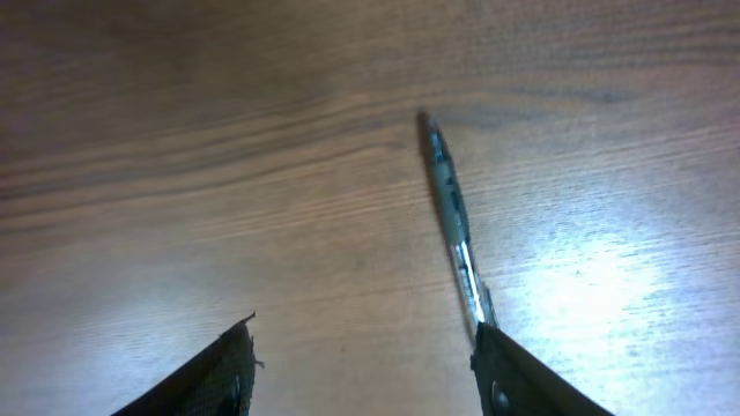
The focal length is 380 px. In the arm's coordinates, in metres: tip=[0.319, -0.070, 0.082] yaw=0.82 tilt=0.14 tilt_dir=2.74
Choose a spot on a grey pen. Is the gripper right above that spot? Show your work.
Grey pen: at (443, 178)
Where the gripper would land: (376, 218)
Error right in the picture ≈ 0.031 m
Error up in the picture ≈ 0.022 m
Picture right, in the arm's axes = (cos(yaw), sin(yaw)) = (cos(0.82), sin(0.82)) = (0.682, 0.731)
Picture up, in the arm's axes = (-sin(yaw), cos(yaw)) = (-0.731, 0.682)
Move = error right × picture right + error up × picture up = 0.031 × (0.682, 0.731) + 0.022 × (-0.731, 0.682) = (0.005, 0.038) m
Goal = tip + move = (0.319, -0.070) + (0.005, 0.038) = (0.324, -0.032) m
Distance to move = √(0.005² + 0.038²) = 0.038 m
Lined up (within 0.02 m)? 0.038 ≥ 0.02, so no
